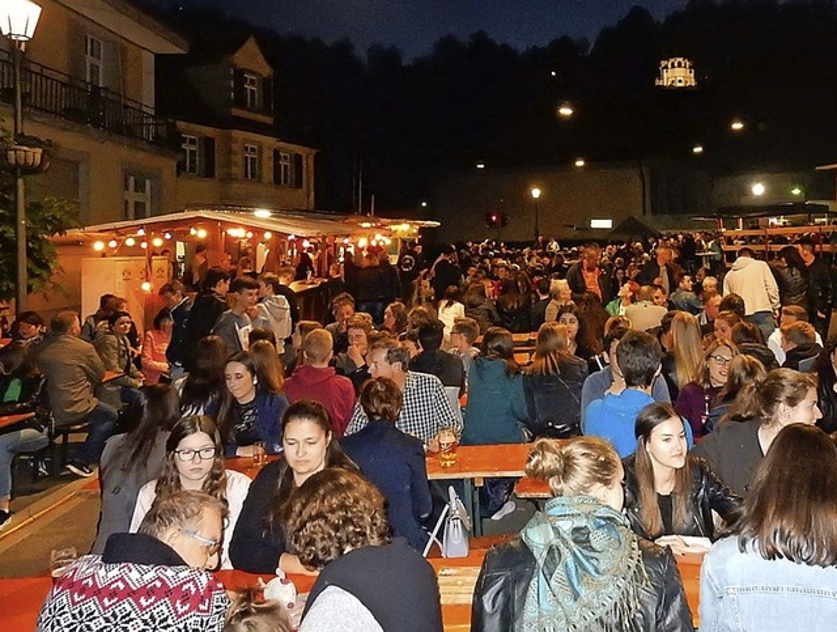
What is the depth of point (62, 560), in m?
3.971
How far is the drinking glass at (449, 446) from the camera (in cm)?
659.4
